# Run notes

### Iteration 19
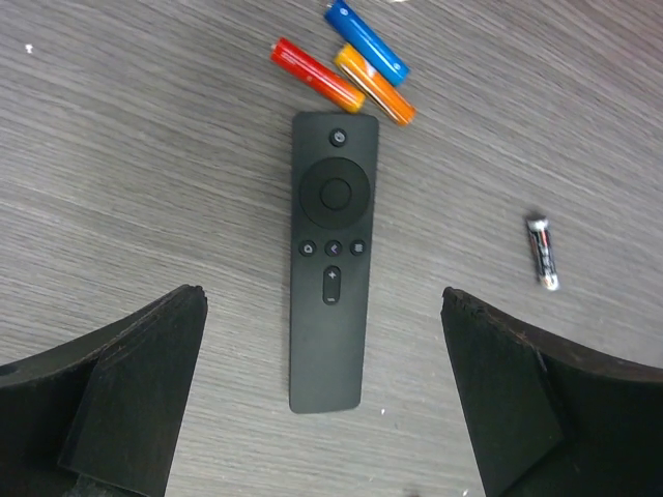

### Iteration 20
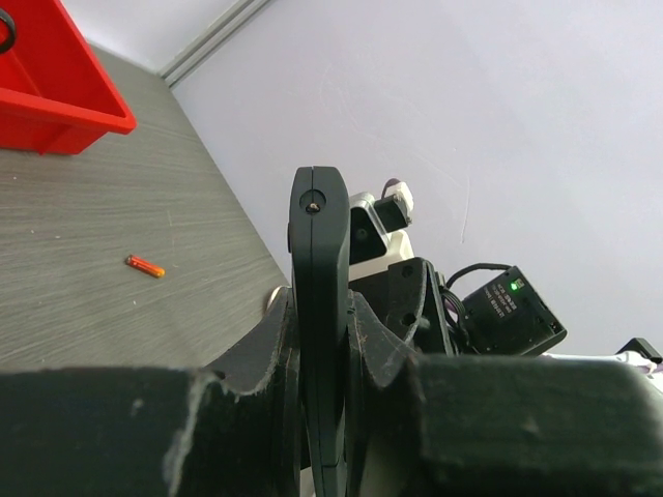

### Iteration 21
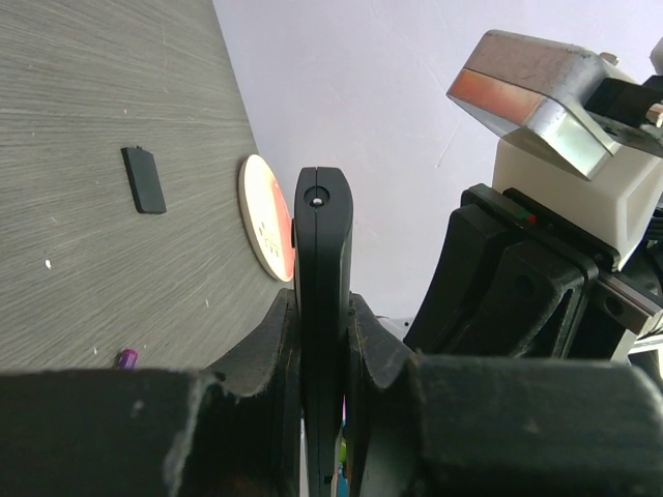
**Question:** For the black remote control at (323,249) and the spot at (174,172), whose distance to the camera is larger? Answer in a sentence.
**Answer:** Between the black remote control at (323,249) and the spot at (174,172), the more distant from the lens is the spot at (174,172).

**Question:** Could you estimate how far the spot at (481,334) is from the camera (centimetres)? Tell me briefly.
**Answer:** The depth of the spot at (481,334) is 14.6 centimetres.

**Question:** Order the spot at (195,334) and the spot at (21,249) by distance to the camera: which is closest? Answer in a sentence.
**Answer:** Between the spot at (195,334) and the spot at (21,249), the one more in the foreground is the spot at (21,249).

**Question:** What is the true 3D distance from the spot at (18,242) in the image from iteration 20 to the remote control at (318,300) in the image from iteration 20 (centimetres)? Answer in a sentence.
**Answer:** The 3D distance between the spot at (18,242) in the image from iteration 20 and the remote control at (318,300) in the image from iteration 20 comes to 34.9 centimetres.

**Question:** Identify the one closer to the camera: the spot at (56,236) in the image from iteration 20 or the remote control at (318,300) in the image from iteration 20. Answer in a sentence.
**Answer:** Between the spot at (56,236) in the image from iteration 20 and the remote control at (318,300) in the image from iteration 20, the lens is nearest to the remote control at (318,300) in the image from iteration 20.

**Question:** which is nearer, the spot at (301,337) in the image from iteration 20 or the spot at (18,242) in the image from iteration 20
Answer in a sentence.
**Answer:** Depth-wise, of the spot at (301,337) in the image from iteration 20 and the spot at (18,242) in the image from iteration 20, the nearer is the spot at (301,337) in the image from iteration 20.

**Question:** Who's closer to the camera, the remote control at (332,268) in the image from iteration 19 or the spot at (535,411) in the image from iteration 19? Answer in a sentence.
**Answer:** Between the spot at (535,411) in the image from iteration 19 and the remote control at (332,268) in the image from iteration 19, the nearer to the camera turns out to be the spot at (535,411) in the image from iteration 19.

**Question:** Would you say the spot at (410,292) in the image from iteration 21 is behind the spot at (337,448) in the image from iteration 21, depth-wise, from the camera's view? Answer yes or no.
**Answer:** Yes

